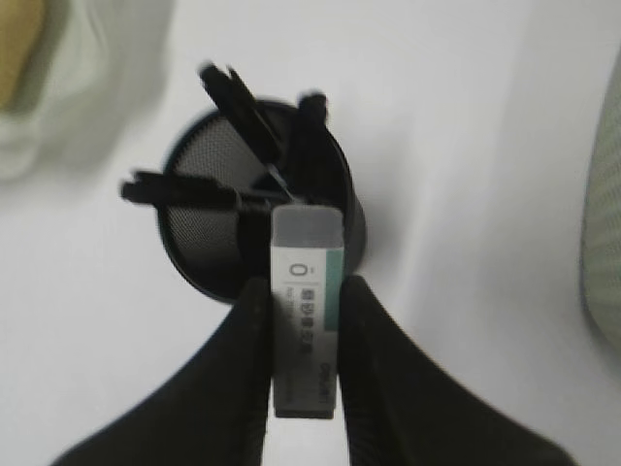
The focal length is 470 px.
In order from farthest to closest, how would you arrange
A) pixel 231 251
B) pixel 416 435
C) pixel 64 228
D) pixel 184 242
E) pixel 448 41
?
1. pixel 64 228
2. pixel 448 41
3. pixel 231 251
4. pixel 184 242
5. pixel 416 435

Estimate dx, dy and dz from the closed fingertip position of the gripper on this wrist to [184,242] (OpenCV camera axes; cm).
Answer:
(-5.3, -1.4, 8.2)

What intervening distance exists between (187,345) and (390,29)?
8.67 inches

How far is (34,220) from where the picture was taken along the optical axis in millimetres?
312

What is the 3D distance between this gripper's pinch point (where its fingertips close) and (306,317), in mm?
12

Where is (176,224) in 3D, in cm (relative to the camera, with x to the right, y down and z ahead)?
(-5.8, 0.4, 20.2)

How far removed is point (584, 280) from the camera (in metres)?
0.243

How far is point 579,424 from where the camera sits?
0.239 metres

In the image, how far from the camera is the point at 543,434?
0.794 feet

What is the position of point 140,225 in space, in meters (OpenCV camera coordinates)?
(-0.107, 0.006, 0.297)

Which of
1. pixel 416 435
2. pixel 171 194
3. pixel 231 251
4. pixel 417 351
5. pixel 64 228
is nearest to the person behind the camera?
pixel 416 435

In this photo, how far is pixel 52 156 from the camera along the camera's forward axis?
31.7 cm

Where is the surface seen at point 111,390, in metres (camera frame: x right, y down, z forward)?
(-0.120, 0.105, 0.288)

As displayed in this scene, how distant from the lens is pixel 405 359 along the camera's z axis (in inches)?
3.22

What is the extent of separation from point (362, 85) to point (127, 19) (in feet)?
0.556

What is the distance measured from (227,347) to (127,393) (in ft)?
0.773

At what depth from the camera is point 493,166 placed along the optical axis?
0.857 feet

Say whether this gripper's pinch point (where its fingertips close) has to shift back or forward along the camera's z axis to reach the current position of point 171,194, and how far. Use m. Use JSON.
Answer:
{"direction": "forward", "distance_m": 0.060}

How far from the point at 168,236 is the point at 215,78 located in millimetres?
69

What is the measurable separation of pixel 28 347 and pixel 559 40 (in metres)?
0.363

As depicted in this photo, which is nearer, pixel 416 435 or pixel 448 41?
pixel 416 435

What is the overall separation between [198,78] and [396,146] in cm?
13.3

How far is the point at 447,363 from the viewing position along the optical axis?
254 mm

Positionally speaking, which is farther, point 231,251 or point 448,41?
point 448,41

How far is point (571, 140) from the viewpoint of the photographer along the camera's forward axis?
0.840ft

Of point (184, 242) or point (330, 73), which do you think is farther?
point (330, 73)

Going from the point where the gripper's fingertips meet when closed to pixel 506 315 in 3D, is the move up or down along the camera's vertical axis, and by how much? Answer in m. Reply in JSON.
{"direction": "down", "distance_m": 0.027}
